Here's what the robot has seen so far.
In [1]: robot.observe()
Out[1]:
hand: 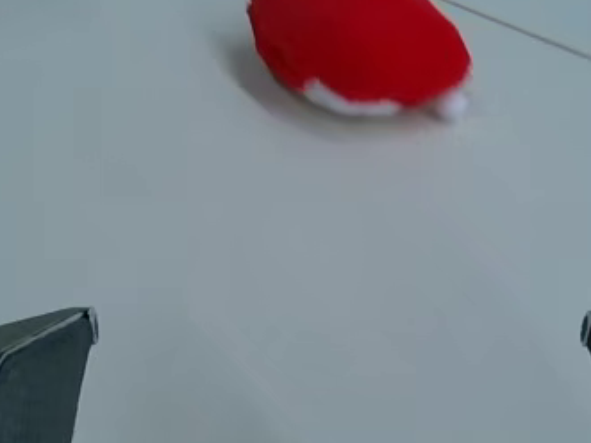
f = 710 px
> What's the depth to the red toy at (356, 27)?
The picture puts the red toy at (356, 27) at a depth of 22.2 centimetres.
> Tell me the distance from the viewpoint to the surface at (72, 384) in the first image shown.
The surface at (72, 384) in the first image shown has a depth from the camera of 9.0 centimetres.
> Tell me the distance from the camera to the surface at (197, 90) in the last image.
In camera coordinates, the surface at (197, 90) in the last image has a depth of 23.1 centimetres.
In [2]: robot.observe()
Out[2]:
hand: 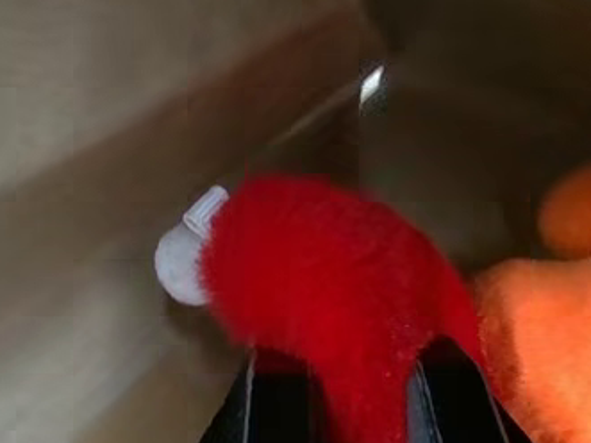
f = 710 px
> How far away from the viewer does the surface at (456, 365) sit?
From the viewpoint of this photo, the surface at (456, 365) is 8.0 centimetres away.
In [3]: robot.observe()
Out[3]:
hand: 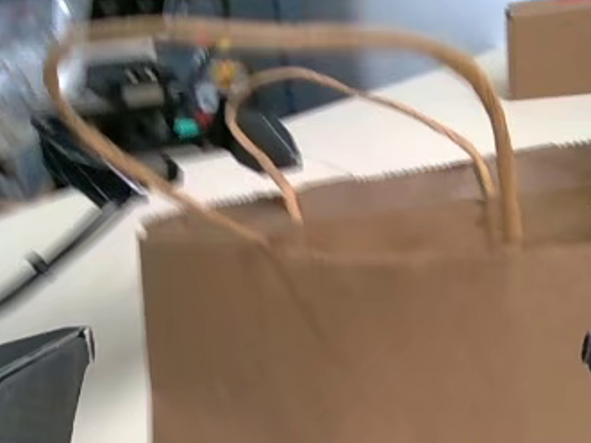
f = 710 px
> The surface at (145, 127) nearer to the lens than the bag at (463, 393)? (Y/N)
N
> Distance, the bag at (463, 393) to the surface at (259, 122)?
The bag at (463, 393) and the surface at (259, 122) are 17.4 centimetres apart.
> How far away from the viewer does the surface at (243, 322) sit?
The range from the camera to the surface at (243, 322) is 20.8 centimetres.
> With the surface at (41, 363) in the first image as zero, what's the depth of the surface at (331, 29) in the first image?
Along the depth axis, the surface at (331, 29) in the first image lies beyond the surface at (41, 363) in the first image by 14.3 centimetres.
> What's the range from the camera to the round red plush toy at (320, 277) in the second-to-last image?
Looking through the camera, the round red plush toy at (320, 277) in the second-to-last image is about 8.7 centimetres away.
